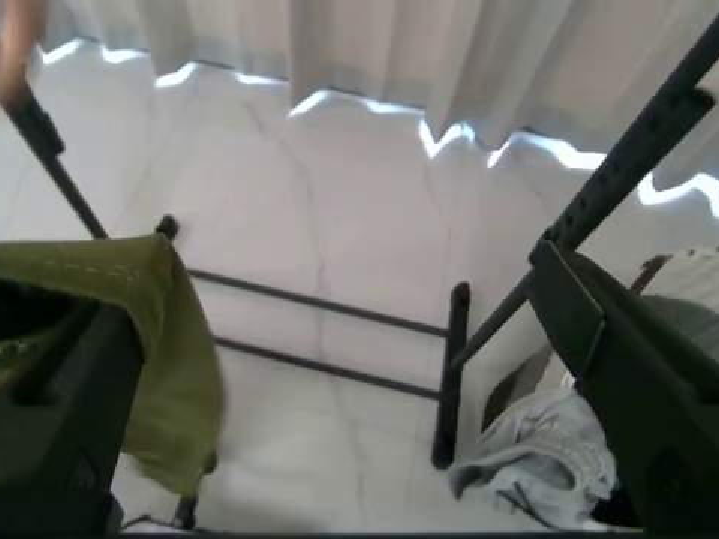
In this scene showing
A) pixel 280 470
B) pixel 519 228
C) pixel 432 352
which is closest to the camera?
pixel 280 470

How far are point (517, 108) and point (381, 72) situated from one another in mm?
373

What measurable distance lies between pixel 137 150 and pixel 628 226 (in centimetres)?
131.0

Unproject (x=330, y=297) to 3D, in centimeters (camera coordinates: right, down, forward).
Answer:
(-7.0, 6.4, 111.6)

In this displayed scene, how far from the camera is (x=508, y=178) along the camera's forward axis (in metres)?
1.339

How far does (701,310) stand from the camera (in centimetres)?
84.1

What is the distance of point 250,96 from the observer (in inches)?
54.57

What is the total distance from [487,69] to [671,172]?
579 mm

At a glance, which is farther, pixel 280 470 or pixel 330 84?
pixel 330 84

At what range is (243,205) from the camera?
121.3 cm

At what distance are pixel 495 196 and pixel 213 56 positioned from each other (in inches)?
35.74

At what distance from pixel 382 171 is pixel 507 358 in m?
0.570

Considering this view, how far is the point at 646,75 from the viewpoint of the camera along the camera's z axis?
3.906 ft

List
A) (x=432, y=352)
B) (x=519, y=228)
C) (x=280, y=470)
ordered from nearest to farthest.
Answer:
(x=280, y=470) → (x=432, y=352) → (x=519, y=228)

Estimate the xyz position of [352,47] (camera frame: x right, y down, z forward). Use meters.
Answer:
(-0.020, -0.592, 1.287)

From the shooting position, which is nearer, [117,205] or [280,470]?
[280,470]

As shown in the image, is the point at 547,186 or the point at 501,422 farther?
the point at 547,186

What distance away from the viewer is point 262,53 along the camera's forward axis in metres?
1.355

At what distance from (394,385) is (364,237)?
1.226ft

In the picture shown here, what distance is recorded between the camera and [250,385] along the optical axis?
3.276ft

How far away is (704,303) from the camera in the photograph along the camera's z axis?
0.823 metres

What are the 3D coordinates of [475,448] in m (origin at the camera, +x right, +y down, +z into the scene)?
(0.153, 0.238, 0.657)

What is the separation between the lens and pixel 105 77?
4.495ft
